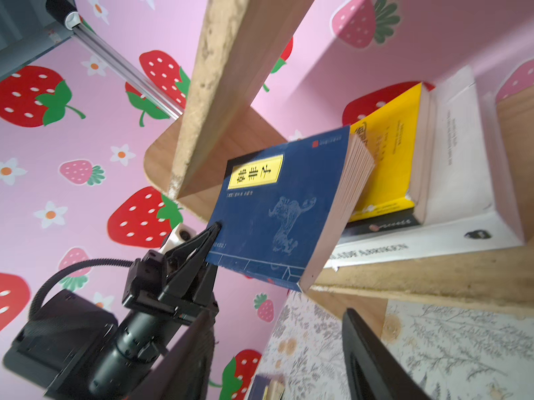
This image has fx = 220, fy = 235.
[request] Nudging the white book at x=447, y=235 sideways with fingers on its left side in the camera's view: toward the gripper or away from the gripper?
[reply] away from the gripper
[request] Which way does the white book at x=447, y=235 slide in the picture if it's pulled away from the navy book at x=283, y=207, right or left?
[reply] right
[request] If someone at the camera is told to take the leftmost of the two, which do they pick, the yellow book at x=387, y=156 or the navy book at x=283, y=207?
[reply] the navy book
